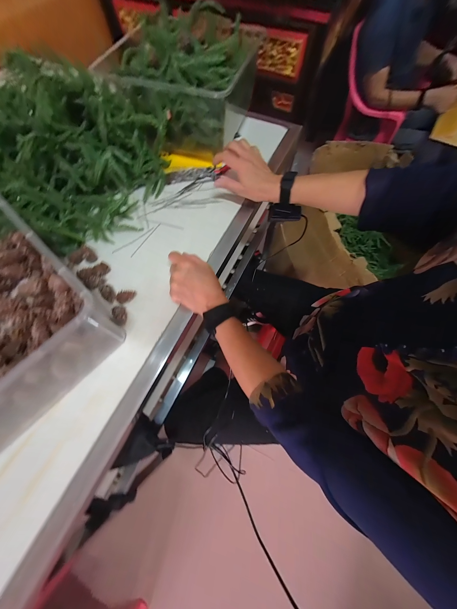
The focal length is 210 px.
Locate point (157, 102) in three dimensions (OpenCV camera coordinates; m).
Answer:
(-0.149, -0.428, 0.438)

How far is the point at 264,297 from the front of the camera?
24.19 inches

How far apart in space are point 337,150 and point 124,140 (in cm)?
106.8

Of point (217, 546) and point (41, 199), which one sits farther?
point (217, 546)

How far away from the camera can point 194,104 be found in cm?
44.2

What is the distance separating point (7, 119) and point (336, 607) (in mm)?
1673

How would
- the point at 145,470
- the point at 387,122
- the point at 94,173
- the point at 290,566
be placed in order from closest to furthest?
the point at 94,173, the point at 145,470, the point at 290,566, the point at 387,122

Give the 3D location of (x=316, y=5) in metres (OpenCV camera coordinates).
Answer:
(0.262, -0.886, 0.616)

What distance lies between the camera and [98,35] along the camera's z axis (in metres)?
0.932

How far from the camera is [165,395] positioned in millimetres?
537

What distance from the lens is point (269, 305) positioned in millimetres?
604

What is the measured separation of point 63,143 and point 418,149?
4.502 ft

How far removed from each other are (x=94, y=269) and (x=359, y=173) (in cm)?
50.5

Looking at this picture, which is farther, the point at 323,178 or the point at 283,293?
the point at 283,293

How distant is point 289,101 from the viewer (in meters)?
0.903

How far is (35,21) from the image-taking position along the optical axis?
0.889 metres

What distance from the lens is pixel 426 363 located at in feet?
0.635

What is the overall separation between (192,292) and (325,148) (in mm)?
1145

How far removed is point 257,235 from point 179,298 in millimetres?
432

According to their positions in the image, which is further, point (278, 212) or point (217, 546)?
point (217, 546)

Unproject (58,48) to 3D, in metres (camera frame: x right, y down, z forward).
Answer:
(-0.804, -1.213, 0.984)

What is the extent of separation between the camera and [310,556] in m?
0.869

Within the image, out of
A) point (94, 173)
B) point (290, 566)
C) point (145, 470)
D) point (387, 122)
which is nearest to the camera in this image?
point (94, 173)
